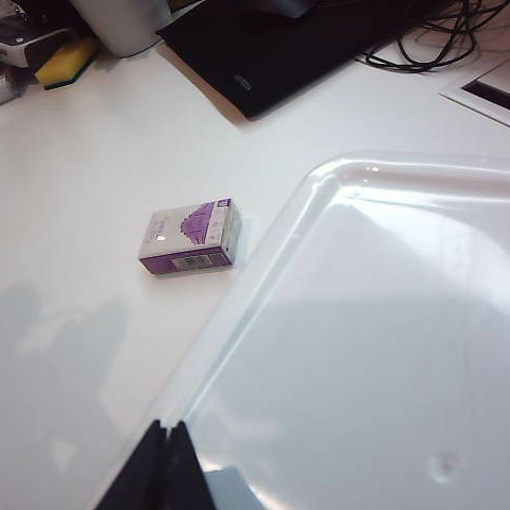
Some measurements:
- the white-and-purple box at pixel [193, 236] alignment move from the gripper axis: 1.3 cm left, 10.6 cm down
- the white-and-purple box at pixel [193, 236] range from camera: 38.0 cm
